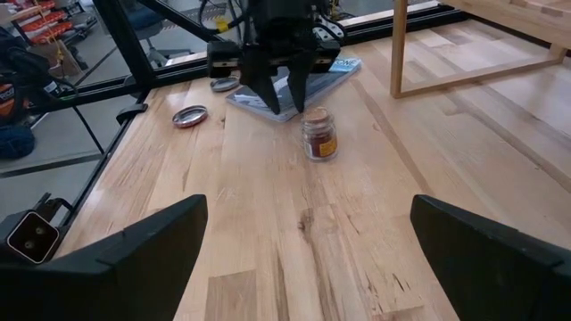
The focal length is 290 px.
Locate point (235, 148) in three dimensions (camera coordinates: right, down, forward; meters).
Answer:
(-0.069, -0.017, 0.413)

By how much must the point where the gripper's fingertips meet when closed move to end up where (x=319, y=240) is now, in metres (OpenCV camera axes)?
(0.022, 0.057, 0.165)

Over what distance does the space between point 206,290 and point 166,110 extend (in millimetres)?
394

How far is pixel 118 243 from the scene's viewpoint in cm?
6.6

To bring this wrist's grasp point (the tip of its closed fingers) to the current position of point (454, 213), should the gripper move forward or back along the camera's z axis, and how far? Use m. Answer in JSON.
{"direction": "back", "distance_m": 0.023}

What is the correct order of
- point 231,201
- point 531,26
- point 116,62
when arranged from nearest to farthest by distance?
1. point 531,26
2. point 231,201
3. point 116,62

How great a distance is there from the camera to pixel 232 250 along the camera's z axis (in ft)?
0.928

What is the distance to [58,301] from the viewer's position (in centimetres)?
4.4

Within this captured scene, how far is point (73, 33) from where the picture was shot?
149.60 inches

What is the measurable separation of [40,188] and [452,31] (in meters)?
2.221

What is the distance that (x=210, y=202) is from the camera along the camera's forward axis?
33.8cm

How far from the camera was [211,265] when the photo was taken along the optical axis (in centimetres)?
27.4

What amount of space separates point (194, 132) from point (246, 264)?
268 mm

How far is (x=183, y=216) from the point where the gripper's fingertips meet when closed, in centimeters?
4.7

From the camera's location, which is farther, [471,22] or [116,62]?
[116,62]

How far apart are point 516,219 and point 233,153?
1.048 ft

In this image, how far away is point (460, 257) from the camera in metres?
0.082

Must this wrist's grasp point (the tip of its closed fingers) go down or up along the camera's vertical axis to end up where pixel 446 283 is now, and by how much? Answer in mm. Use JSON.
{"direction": "down", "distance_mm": 20}

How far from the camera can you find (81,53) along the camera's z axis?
3757 millimetres

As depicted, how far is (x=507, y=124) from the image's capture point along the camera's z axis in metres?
0.349

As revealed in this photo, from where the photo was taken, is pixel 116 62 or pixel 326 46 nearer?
pixel 326 46

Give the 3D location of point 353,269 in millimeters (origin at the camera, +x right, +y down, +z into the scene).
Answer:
(58, 93, 246)

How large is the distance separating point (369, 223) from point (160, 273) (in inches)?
9.33

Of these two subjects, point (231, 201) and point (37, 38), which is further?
point (37, 38)

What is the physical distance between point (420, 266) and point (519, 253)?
0.196 meters

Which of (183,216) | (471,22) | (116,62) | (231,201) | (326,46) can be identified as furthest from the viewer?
(116,62)

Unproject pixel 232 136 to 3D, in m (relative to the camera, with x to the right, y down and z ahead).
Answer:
(-0.079, -0.035, 0.437)
